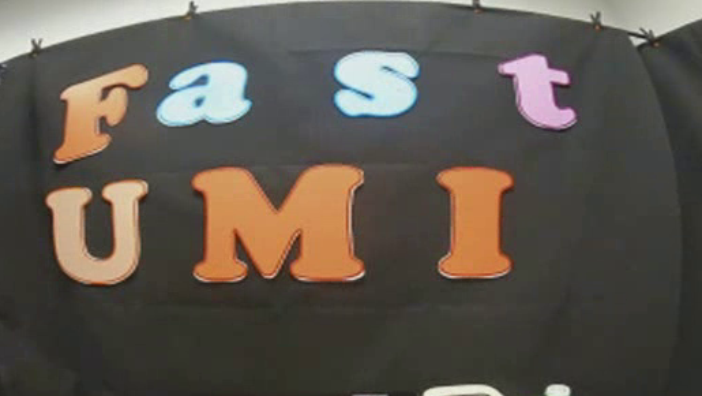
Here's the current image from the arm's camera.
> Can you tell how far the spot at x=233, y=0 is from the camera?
About 134.4 cm
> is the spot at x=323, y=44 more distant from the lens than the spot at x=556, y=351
Yep
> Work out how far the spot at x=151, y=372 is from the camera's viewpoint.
About 88.5 cm
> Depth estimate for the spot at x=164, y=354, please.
About 89.5 cm
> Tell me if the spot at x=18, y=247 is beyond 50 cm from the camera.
Yep
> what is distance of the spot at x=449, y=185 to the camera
About 96.5 cm
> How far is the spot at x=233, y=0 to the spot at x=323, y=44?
About 55.8 cm
